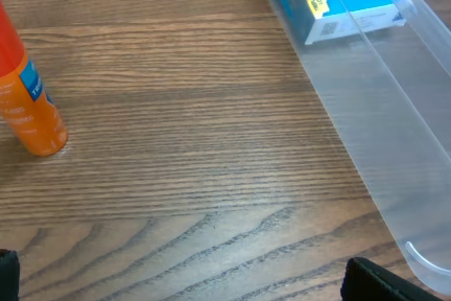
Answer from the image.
> To place the container near <444, 207> at the horizontal centre of the image, should we move it left or right?
left
> Would the fingertips overshoot the container near <444, 207> if the gripper advanced 0.19 m? True or false?
true
